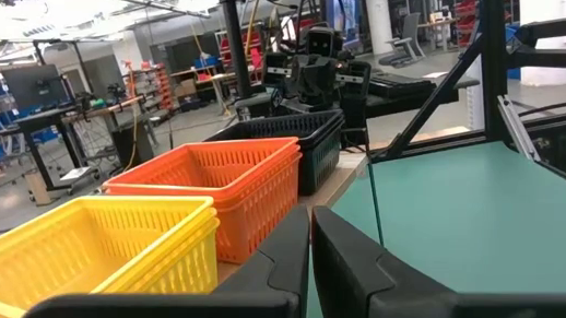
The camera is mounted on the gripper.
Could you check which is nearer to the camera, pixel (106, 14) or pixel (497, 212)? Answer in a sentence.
Weighing pixel (106, 14) against pixel (497, 212) for camera distance, the nearer is pixel (497, 212).
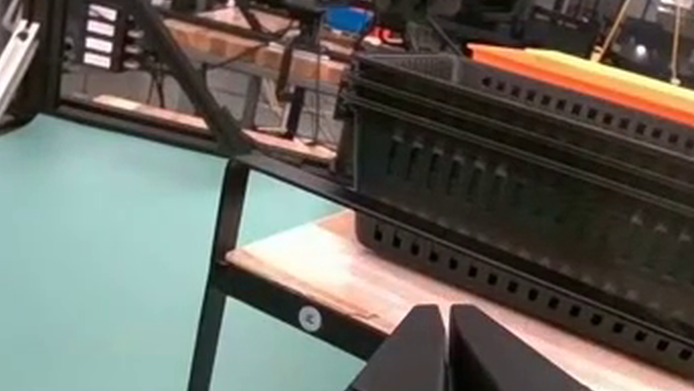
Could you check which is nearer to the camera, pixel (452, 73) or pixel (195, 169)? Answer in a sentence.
Weighing pixel (452, 73) against pixel (195, 169) for camera distance, the nearer is pixel (452, 73).
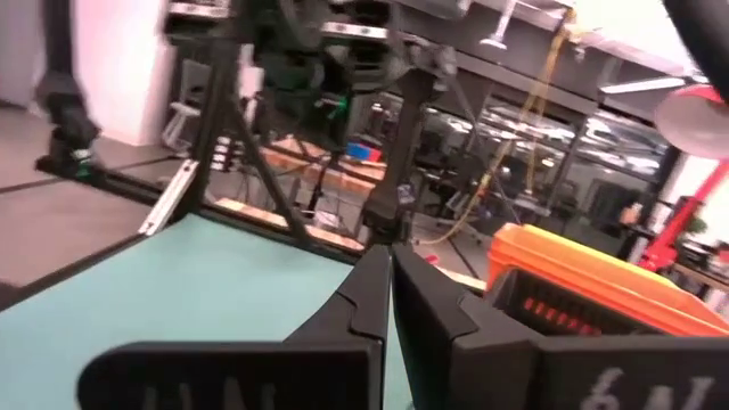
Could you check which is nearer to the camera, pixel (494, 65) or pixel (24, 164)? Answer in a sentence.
Weighing pixel (494, 65) against pixel (24, 164) for camera distance, the nearer is pixel (24, 164).
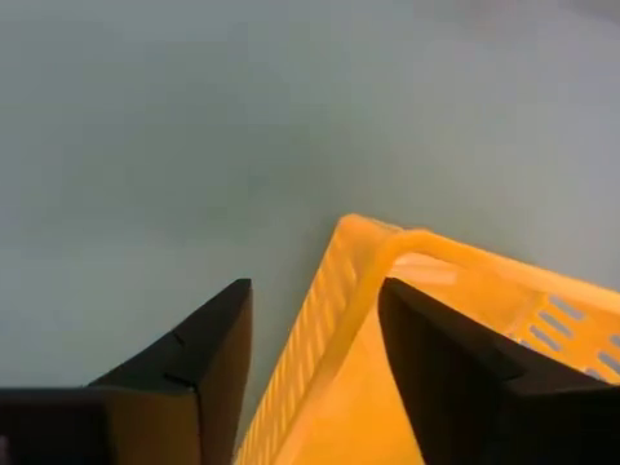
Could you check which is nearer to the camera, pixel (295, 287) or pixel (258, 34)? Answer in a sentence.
Weighing pixel (295, 287) against pixel (258, 34) for camera distance, the nearer is pixel (258, 34).
